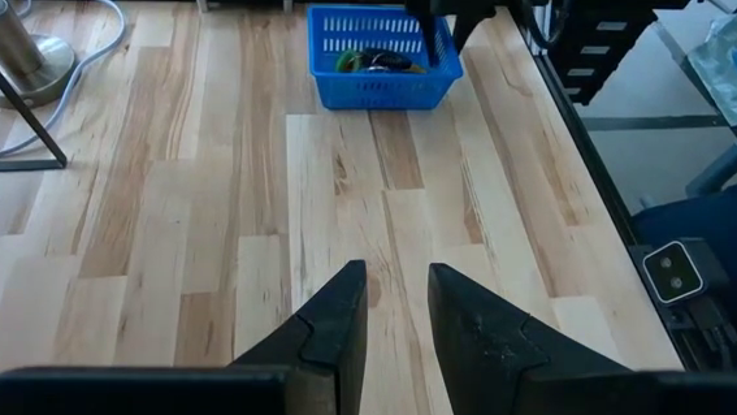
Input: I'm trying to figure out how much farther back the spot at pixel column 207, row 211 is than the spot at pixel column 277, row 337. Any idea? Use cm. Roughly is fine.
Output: 31 cm.
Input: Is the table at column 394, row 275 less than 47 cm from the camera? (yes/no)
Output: Yes.
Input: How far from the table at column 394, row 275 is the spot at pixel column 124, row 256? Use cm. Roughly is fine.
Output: 23 cm.
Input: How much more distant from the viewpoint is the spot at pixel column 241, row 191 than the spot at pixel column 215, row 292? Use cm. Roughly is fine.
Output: 5 cm.
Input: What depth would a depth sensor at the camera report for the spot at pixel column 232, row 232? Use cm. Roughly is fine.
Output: 37 cm.
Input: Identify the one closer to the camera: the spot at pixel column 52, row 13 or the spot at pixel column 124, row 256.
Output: The spot at pixel column 124, row 256.
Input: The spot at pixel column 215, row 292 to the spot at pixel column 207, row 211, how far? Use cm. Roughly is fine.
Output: 8 cm.
